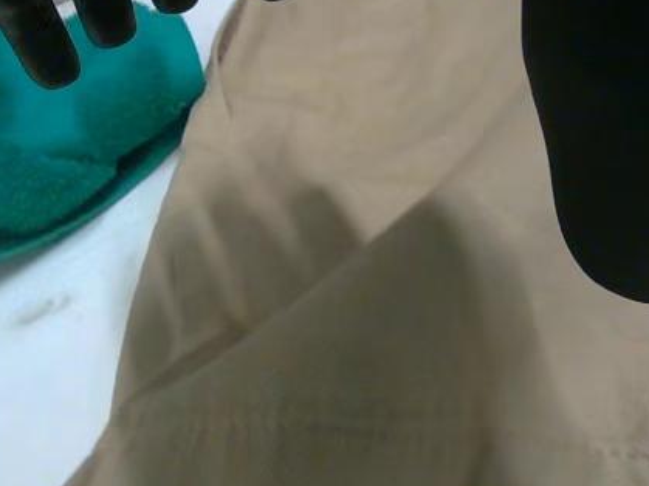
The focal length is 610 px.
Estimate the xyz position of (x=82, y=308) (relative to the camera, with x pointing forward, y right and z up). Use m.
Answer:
(0.265, -0.107, -0.029)

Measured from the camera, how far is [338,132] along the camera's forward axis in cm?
30.3

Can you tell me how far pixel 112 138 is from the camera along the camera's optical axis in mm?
301

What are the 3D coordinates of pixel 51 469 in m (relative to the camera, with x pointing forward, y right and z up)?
(0.210, -0.095, -0.079)

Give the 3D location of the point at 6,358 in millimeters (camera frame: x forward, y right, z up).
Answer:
(253, -135, -49)

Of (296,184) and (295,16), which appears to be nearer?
(296,184)

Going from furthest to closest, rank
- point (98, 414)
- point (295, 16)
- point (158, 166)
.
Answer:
point (295, 16) > point (158, 166) > point (98, 414)

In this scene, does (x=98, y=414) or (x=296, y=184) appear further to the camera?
(x=296, y=184)

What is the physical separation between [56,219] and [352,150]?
0.148m

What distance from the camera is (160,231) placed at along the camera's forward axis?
0.898ft

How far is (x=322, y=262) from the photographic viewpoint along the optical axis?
243 millimetres

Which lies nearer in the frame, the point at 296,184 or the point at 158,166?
the point at 296,184

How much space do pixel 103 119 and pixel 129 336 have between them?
0.122 meters

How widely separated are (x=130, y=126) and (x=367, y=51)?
0.142 metres

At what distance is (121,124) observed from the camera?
0.303m

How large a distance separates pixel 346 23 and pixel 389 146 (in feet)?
0.432

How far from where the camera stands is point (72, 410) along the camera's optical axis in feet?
0.742

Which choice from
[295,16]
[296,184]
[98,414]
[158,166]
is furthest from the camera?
[295,16]

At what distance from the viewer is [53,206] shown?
28.4 cm

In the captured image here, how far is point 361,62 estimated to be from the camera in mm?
343

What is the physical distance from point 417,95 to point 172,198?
0.134 metres

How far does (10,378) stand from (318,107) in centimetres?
19.5

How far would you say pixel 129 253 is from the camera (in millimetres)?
283
